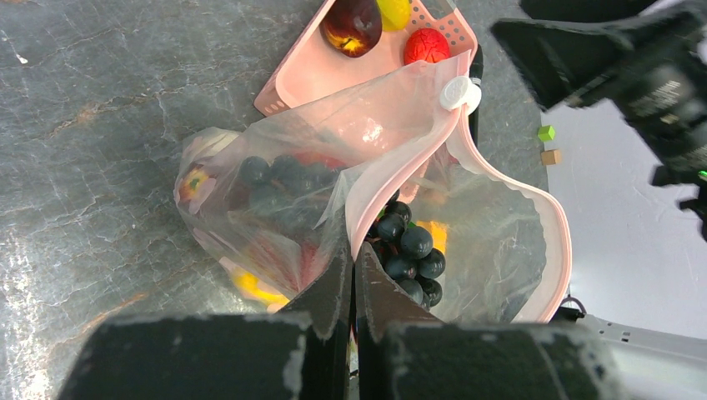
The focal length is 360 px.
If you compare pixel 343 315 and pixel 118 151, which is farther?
pixel 118 151

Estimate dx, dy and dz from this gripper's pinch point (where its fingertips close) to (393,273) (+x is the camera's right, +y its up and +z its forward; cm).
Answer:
(2.2, -2.3, 5.7)

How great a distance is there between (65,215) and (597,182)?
0.890 meters

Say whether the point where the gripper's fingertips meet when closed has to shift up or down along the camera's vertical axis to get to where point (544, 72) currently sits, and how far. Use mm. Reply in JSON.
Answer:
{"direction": "up", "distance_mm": 117}

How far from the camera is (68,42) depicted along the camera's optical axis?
1.011 feet

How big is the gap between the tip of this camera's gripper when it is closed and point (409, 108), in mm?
69

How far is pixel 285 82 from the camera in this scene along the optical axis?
1.394 ft

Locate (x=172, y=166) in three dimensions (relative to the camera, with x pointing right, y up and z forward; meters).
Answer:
(-0.184, 0.034, 0.352)

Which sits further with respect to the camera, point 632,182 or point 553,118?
point 553,118

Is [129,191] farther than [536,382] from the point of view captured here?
Yes

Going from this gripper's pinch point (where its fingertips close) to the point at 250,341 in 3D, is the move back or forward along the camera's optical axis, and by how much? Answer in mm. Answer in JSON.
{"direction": "back", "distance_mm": 117}

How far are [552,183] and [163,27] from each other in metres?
0.812

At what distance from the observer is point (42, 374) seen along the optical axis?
0.946ft

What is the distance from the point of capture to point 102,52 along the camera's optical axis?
32.2 centimetres

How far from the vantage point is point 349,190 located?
0.140m

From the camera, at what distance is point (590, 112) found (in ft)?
2.484

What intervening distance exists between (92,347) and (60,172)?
1.161ft

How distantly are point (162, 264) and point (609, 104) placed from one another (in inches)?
33.09

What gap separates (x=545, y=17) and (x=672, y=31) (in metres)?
0.131

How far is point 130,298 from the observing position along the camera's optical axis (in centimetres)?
32.6

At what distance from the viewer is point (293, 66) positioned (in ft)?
1.417

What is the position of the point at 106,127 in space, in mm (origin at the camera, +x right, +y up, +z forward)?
(-227, 66, 321)

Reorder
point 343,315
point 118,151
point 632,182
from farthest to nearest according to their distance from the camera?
point 632,182 > point 118,151 > point 343,315

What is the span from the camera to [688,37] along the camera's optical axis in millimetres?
218

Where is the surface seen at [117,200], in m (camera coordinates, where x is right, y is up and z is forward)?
(-0.219, 0.001, 0.324)

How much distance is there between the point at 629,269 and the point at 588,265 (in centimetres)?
8.0

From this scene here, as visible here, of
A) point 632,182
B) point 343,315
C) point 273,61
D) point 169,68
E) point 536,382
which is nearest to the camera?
point 536,382
